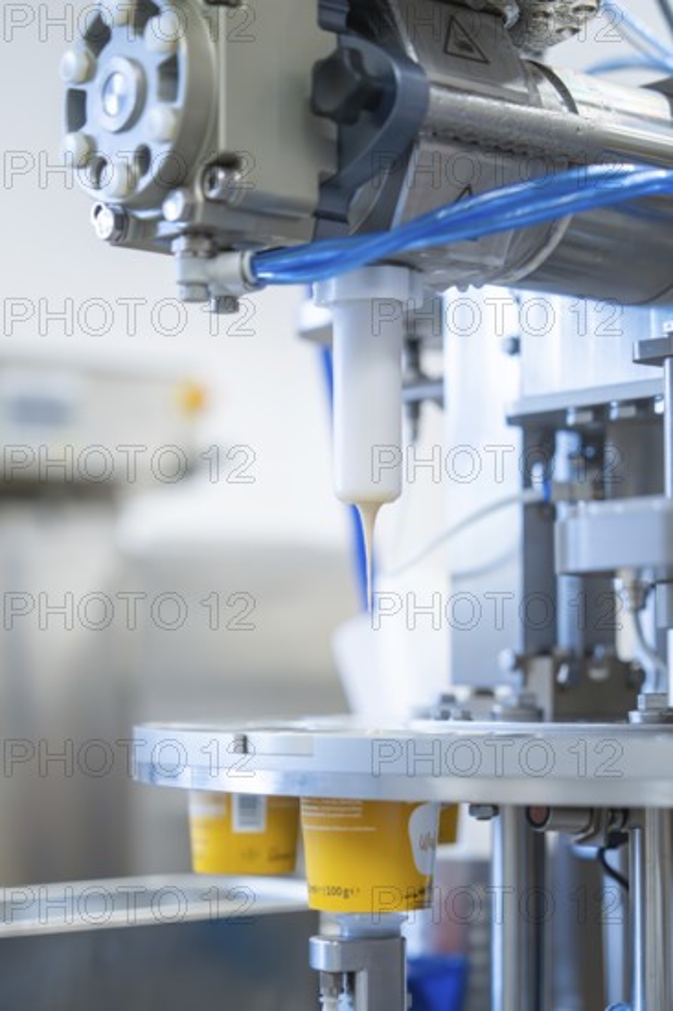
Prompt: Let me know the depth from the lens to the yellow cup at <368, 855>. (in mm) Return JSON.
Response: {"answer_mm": 1167}

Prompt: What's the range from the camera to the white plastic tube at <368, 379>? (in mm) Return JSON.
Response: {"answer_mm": 1155}

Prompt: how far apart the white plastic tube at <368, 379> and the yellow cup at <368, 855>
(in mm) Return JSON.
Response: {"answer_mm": 234}

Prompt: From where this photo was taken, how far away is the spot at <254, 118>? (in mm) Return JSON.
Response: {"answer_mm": 1106}

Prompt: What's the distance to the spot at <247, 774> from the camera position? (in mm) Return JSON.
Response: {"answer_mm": 1145}

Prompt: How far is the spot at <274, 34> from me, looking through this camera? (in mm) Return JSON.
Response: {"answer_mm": 1118}

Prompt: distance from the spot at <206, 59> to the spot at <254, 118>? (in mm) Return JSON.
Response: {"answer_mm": 36}

